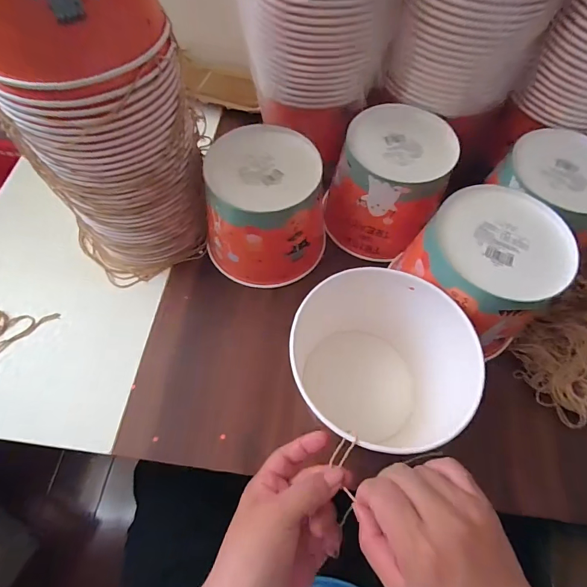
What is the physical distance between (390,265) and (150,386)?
33.1 cm

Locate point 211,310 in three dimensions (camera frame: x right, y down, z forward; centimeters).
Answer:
(-10.5, 2.1, 48.6)

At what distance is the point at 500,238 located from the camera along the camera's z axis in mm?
365

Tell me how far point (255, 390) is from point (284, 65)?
1.219 feet

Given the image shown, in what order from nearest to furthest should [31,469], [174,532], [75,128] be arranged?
[75,128]
[174,532]
[31,469]

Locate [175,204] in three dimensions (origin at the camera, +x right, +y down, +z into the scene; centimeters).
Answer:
(-14.1, -10.6, 44.9)

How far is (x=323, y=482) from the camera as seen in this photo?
27.4cm

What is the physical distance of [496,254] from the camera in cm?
35.7

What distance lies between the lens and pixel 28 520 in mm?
875

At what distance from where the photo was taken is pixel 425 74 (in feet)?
1.432

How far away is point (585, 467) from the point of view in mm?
421

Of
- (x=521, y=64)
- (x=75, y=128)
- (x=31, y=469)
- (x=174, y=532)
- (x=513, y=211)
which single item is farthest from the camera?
(x=31, y=469)

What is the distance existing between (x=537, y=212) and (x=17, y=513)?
1159mm

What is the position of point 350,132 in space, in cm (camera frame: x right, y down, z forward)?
(6.9, -19.5, 45.6)

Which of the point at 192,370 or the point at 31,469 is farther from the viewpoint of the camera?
the point at 31,469

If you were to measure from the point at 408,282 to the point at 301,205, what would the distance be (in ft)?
0.461

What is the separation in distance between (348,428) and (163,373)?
0.222 meters

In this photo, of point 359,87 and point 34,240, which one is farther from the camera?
point 34,240

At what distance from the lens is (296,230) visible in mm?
428

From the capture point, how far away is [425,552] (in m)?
0.210

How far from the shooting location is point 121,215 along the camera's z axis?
0.424 metres

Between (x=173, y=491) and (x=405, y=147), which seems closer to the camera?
(x=405, y=147)

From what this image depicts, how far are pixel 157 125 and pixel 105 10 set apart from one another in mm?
99
